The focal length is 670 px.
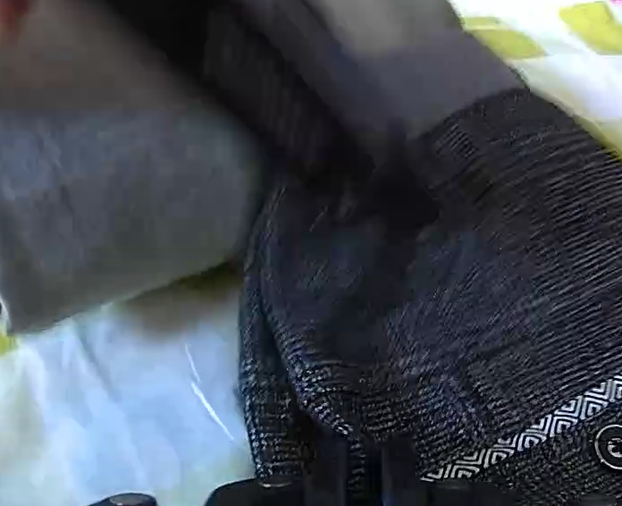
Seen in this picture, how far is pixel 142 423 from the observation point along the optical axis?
0.569 feet

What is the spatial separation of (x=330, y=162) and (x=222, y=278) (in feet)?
0.290

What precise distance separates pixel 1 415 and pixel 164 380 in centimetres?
4.9

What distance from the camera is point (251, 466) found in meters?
0.167

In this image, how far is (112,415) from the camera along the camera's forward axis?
0.174m

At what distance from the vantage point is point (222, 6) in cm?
10.3

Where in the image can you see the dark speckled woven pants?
(536, 299)

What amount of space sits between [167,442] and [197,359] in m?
0.028

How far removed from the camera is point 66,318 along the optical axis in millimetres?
174

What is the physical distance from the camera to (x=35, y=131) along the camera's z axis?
15.8 centimetres

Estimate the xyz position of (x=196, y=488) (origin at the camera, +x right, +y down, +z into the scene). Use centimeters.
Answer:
(-3.0, 6.0, 16.2)

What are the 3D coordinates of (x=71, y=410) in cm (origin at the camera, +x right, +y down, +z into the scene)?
(-6.7, 4.3, 17.3)

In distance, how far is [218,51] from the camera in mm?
108

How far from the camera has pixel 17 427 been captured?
0.549 feet
